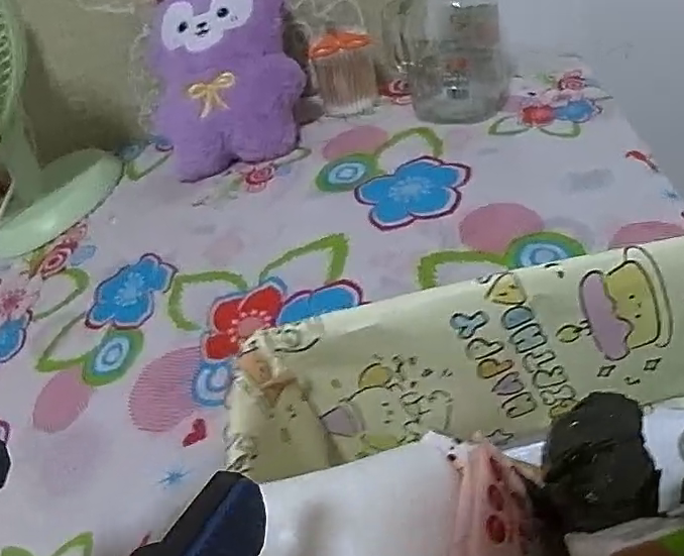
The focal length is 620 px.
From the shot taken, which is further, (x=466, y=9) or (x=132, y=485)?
(x=466, y=9)

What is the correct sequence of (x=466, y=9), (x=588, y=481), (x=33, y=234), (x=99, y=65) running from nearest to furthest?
(x=588, y=481), (x=466, y=9), (x=33, y=234), (x=99, y=65)

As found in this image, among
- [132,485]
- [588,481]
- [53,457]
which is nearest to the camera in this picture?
[588,481]

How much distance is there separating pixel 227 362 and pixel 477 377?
0.19 meters

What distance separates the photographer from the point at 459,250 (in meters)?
0.38

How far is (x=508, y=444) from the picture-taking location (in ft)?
0.75

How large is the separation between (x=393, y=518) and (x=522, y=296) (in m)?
0.08

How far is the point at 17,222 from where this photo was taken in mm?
574

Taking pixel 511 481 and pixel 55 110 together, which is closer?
pixel 511 481

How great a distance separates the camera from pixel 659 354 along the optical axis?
208mm

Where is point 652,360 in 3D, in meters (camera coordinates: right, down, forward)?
(0.114, 0.031, 0.209)

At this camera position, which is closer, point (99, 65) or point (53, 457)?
point (53, 457)

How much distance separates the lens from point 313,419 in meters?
0.22

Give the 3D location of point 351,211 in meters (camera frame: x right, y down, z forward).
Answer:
(0.006, -0.047, 0.446)

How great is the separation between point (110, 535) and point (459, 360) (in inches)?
8.18

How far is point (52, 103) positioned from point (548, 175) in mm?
578

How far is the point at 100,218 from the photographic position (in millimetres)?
566

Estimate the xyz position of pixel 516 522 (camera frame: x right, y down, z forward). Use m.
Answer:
(0.049, 0.072, 0.168)

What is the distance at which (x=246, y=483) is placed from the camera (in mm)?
111

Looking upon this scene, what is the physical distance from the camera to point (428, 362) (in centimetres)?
20.7

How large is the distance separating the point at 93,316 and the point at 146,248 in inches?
3.03

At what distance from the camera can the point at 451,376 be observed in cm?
21.0

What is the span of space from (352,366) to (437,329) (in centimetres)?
3.2
